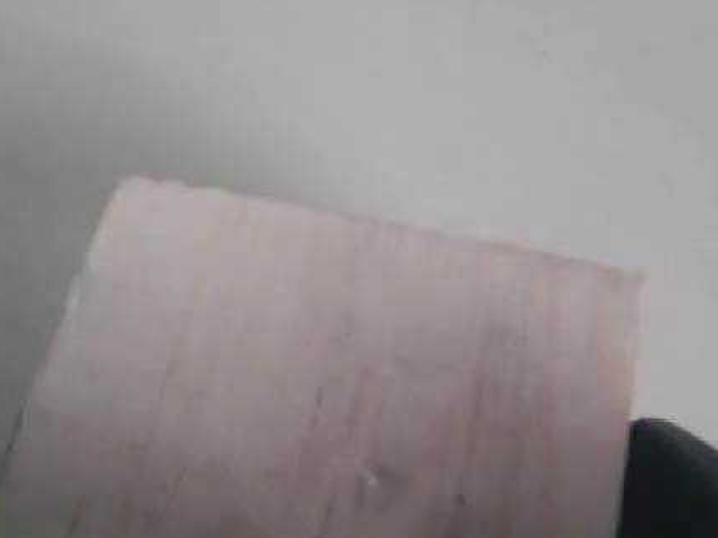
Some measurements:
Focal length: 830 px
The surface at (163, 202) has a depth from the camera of 11.2 centimetres.
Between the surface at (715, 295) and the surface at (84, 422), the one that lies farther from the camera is the surface at (715, 295).
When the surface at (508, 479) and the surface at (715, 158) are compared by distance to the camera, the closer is the surface at (508, 479).
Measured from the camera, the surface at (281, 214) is 11.2 centimetres away.
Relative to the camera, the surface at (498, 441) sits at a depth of 10.1 centimetres.
